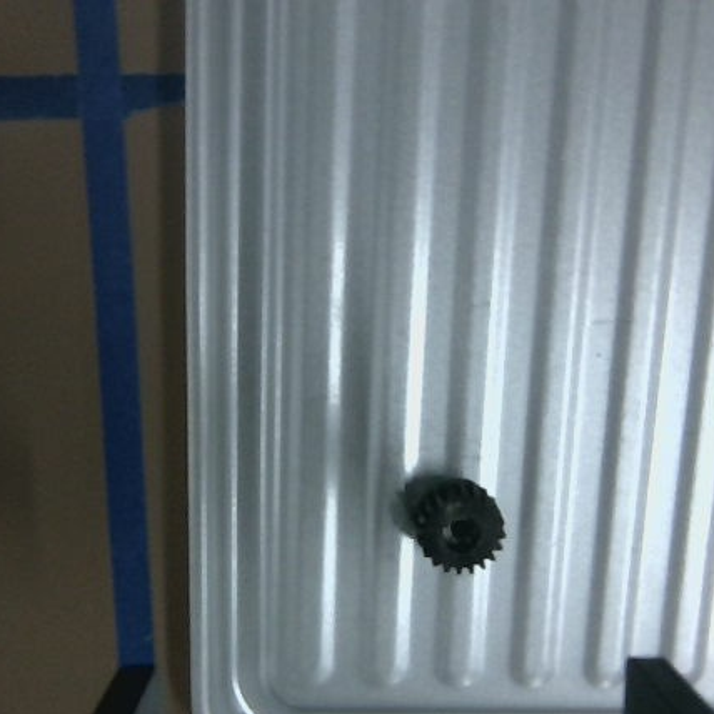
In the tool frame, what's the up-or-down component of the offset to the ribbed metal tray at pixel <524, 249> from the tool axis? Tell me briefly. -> Jog 9.1 cm up.
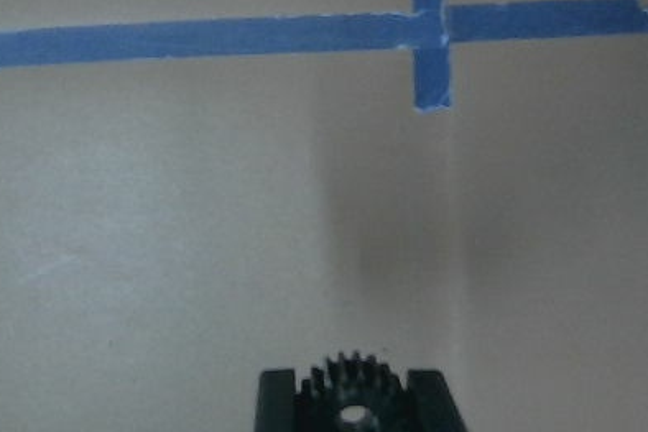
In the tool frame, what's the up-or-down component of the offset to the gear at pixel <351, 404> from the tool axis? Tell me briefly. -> Jog 0.7 cm up.
